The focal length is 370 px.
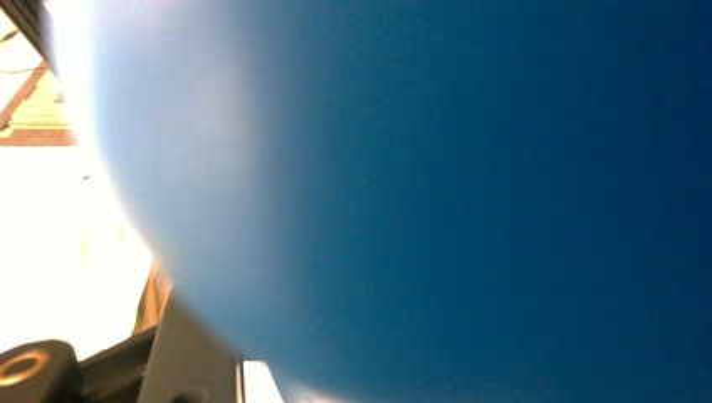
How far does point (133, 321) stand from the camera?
331 millimetres

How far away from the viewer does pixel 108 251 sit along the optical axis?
36.6 cm

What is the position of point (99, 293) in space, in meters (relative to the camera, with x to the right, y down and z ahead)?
(-0.241, 0.087, 0.341)

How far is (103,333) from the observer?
32.5cm

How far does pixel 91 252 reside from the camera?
361 mm

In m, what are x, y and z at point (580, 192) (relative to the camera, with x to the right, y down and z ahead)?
(0.029, -0.001, 0.046)

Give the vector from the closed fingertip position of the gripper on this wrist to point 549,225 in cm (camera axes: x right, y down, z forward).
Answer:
(1.7, -0.3, -6.4)

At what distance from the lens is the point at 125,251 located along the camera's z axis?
36.9 cm

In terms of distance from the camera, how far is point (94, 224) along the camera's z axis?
0.379 metres

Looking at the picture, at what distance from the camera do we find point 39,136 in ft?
4.262

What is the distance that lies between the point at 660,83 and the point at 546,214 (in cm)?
1.9

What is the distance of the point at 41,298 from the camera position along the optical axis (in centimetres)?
32.2

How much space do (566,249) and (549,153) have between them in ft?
0.046

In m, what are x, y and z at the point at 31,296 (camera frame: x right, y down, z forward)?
(-0.286, 0.085, 0.320)

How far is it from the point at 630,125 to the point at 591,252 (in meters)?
0.018

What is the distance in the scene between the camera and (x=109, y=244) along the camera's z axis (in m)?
0.370

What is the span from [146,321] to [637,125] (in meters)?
0.399

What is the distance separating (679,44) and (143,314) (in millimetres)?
407

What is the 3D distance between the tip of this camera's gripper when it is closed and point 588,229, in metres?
0.069
